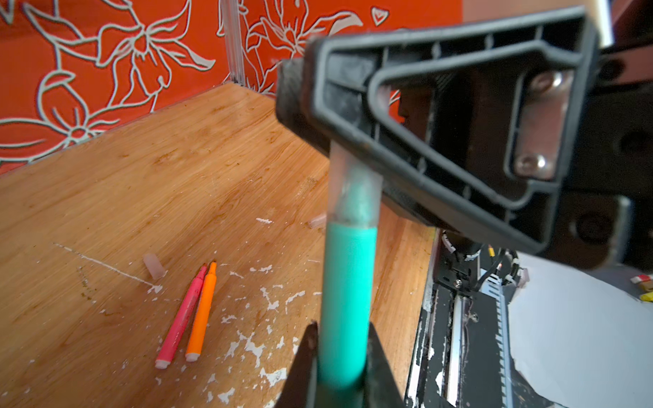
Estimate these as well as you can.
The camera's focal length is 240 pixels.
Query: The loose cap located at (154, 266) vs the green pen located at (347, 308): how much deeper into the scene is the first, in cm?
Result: Roughly 27.9 centimetres.
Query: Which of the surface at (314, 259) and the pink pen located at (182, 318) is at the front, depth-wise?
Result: That would be the pink pen located at (182, 318).
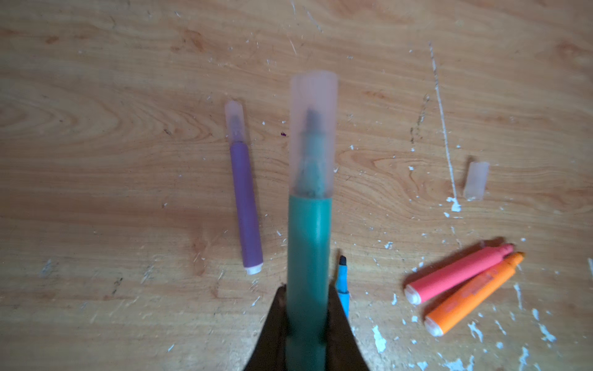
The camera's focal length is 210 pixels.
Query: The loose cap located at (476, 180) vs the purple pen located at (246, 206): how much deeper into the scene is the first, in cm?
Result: Roughly 4.1 centimetres.
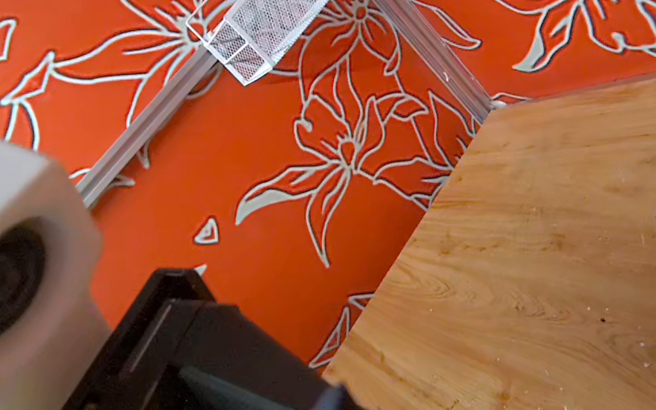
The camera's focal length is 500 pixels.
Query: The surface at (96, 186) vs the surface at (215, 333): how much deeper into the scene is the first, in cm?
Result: Roughly 53.8 centimetres.
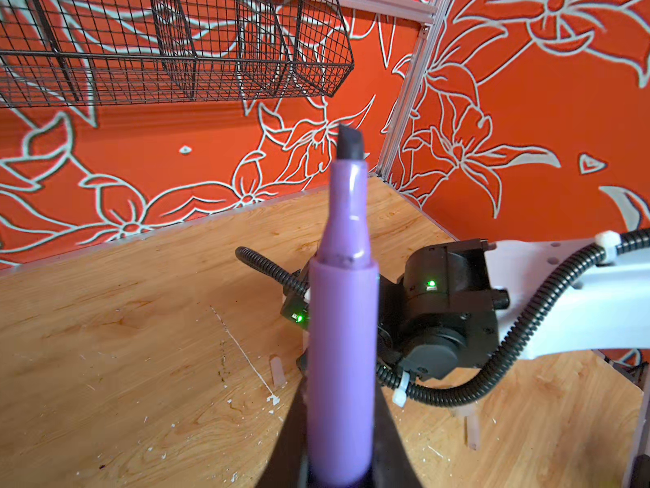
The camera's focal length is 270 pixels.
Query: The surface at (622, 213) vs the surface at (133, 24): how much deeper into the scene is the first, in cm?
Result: Roughly 12.8 centimetres.
